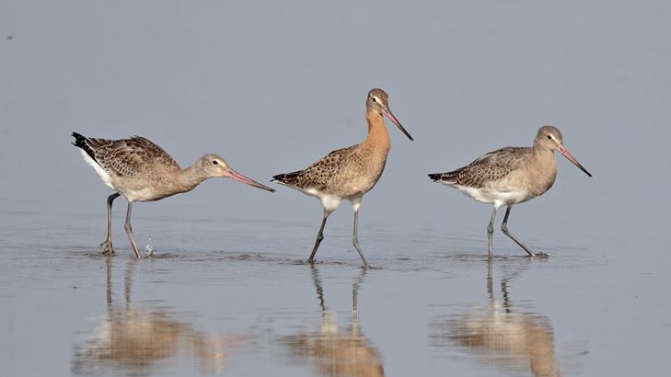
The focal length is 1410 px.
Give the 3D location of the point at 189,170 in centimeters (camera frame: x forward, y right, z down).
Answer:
(1440, -149, -18)

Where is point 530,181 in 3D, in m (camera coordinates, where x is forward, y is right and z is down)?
(15.39, 2.13, -0.08)

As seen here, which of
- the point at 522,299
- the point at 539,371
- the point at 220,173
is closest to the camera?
the point at 539,371

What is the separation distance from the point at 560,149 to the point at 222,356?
23.3 ft

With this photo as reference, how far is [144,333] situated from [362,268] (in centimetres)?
363

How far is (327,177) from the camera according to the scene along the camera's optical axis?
14274 mm

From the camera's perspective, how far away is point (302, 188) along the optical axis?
48.3ft

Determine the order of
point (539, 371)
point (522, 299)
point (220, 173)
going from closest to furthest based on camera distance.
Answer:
point (539, 371)
point (522, 299)
point (220, 173)

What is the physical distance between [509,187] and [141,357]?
7064mm

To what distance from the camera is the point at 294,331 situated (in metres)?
10.1

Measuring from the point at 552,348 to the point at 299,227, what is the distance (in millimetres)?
6103

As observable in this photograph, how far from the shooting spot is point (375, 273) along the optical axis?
12.9m

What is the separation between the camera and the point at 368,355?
952cm

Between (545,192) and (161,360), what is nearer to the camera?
(161,360)

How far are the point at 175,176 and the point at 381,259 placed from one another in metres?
2.35

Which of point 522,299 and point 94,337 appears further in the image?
point 522,299

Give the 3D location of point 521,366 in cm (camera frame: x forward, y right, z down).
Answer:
(931, 123, 118)

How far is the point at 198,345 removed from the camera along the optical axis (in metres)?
9.59

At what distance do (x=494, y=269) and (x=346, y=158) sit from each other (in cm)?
196

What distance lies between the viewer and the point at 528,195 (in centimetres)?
1552

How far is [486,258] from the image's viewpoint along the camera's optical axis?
14.1 m

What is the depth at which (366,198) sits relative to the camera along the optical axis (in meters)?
17.0

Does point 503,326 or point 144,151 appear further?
point 144,151
